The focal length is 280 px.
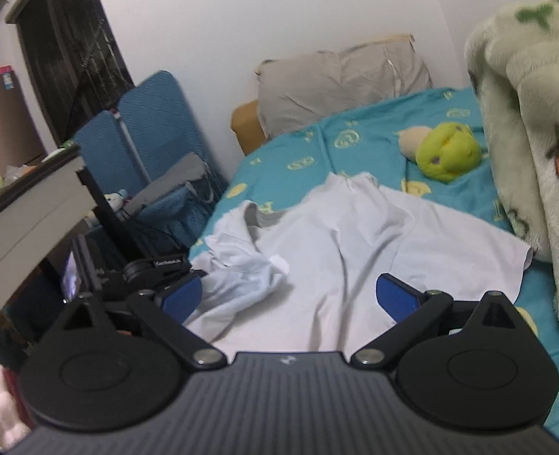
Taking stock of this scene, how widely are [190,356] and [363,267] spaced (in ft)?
0.89

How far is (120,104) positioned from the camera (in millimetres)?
1192

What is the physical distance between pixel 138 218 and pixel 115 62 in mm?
954

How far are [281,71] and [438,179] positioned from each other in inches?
32.43

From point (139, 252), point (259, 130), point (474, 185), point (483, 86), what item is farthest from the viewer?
point (259, 130)

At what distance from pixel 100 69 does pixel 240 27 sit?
3.014 ft

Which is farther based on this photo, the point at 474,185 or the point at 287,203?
the point at 287,203

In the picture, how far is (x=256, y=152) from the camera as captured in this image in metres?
1.03

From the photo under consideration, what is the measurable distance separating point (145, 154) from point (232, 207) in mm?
913

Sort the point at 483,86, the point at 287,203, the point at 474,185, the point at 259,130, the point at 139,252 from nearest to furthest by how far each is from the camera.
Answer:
the point at 483,86
the point at 474,185
the point at 287,203
the point at 139,252
the point at 259,130

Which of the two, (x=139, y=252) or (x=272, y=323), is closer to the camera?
(x=272, y=323)

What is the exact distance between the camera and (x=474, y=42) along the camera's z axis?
21.3cm

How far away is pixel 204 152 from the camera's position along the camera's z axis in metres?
1.31

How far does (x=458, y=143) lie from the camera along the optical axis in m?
0.40

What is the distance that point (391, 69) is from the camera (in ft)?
2.72

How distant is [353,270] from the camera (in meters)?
0.31

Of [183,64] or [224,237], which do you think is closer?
[224,237]

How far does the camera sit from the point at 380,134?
0.68 m

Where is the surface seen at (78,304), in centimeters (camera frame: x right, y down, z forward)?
(-6.5, 2.6, 7.0)

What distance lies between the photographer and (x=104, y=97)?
1301 mm

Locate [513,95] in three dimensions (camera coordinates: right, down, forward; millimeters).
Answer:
(264, -144, 201)

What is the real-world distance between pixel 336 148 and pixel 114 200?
113.5 cm

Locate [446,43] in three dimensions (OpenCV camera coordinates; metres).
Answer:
(0.759, -0.832, 0.883)
